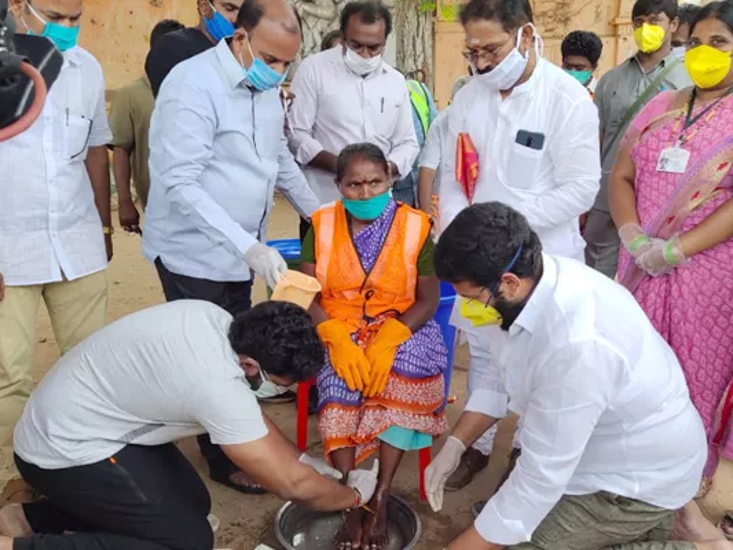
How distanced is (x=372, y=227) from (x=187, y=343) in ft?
3.43

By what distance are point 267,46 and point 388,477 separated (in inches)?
63.2

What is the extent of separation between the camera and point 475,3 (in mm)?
2567

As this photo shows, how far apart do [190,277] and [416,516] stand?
1216mm

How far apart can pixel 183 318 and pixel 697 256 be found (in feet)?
5.70

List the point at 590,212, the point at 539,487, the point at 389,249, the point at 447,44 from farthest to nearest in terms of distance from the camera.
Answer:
the point at 447,44
the point at 590,212
the point at 389,249
the point at 539,487

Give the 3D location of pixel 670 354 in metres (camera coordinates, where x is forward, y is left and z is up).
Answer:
(1.97, -0.85, -0.22)

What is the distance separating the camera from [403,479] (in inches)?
116

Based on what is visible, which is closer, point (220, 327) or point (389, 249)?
point (220, 327)

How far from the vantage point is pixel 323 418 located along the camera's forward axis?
2.57m

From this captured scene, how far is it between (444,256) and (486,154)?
113cm

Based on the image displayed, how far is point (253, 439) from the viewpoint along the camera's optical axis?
76.4 inches

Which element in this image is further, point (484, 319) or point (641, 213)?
point (641, 213)

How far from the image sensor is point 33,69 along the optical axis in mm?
1217

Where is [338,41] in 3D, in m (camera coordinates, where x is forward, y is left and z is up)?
(4.23, 0.17, 1.41)

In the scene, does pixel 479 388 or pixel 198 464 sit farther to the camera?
pixel 198 464

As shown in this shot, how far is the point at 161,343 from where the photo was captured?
196 centimetres

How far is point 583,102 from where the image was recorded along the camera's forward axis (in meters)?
2.61

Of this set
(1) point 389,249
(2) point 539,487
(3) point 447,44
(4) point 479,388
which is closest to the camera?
(2) point 539,487

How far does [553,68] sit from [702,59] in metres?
0.54

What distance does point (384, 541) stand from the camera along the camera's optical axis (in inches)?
96.7

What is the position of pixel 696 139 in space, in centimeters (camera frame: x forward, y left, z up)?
(240, -112, 46)

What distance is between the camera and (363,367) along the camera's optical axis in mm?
2557
